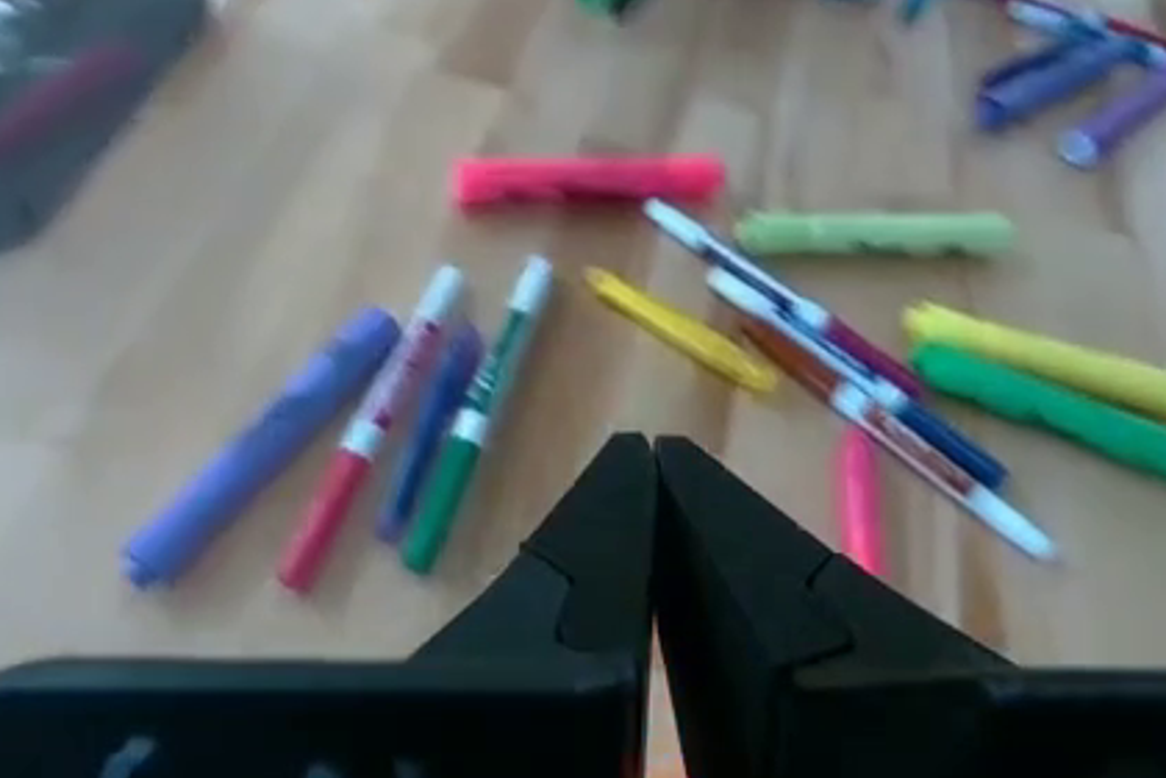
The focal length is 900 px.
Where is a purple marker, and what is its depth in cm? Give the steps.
Pixel: (165, 545)
Endpoints: (132, 582), (393, 317)
Apparent size = √((393 − 132)² + (582 − 317)²) = 372 px
Actual size ≈ 12.1 cm
Distance = focal length × actual size / apparent size = 900 × 12.1 / 372 = 29.3 cm
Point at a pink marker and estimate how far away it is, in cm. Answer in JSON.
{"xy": [437, 309], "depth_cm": 34.4}
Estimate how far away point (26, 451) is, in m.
0.301
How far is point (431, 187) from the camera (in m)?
0.392
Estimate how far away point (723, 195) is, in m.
0.412
